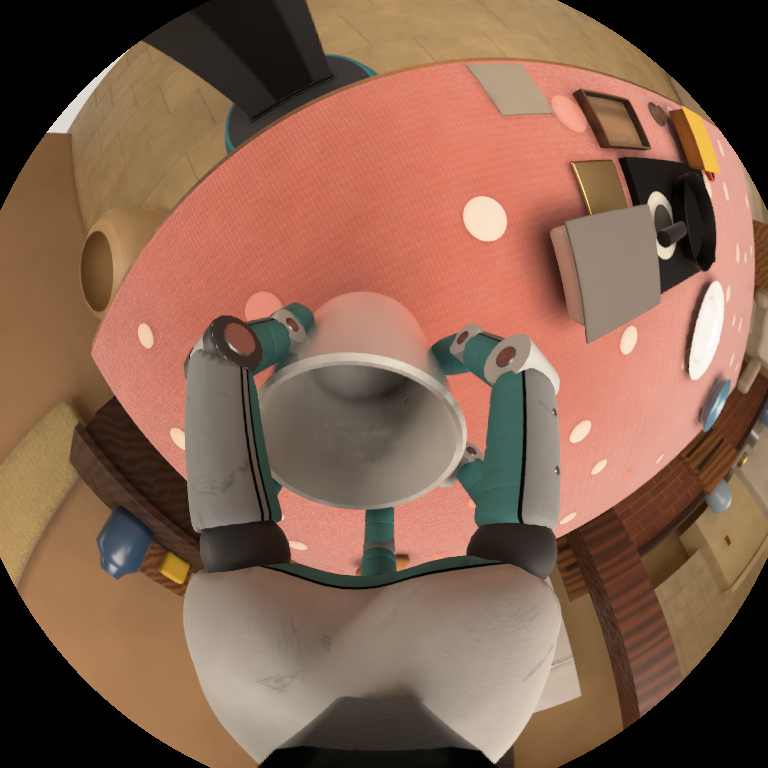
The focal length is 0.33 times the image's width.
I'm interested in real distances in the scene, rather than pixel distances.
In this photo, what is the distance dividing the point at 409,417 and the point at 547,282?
243 mm

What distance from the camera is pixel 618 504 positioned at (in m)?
1.16

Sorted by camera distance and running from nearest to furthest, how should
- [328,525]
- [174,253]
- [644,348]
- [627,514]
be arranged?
1. [174,253]
2. [644,348]
3. [328,525]
4. [627,514]

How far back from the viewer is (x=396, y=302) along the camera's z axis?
14.8 cm

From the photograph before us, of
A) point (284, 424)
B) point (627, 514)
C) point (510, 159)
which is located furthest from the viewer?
point (627, 514)

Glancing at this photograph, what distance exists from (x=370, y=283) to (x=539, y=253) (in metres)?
0.20

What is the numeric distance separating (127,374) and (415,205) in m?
0.53

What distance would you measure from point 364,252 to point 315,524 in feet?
1.68

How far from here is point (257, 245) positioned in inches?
8.73

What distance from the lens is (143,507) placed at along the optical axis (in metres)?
0.45

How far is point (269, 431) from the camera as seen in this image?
108 mm

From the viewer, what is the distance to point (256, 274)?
0.779 ft

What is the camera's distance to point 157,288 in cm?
23.0

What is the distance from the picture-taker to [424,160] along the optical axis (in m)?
0.18

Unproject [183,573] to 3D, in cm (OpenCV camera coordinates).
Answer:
(-82.3, 77.8, 59.5)

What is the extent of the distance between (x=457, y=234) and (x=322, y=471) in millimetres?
246

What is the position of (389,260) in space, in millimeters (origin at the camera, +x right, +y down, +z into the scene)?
(6, -125, 237)

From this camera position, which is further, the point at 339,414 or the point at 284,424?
the point at 339,414

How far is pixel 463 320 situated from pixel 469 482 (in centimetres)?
19.8

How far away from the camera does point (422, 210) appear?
0.21 m

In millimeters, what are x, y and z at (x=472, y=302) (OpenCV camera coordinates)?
(97, -90, 258)

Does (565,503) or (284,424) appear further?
(565,503)

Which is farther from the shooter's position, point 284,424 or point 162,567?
point 162,567
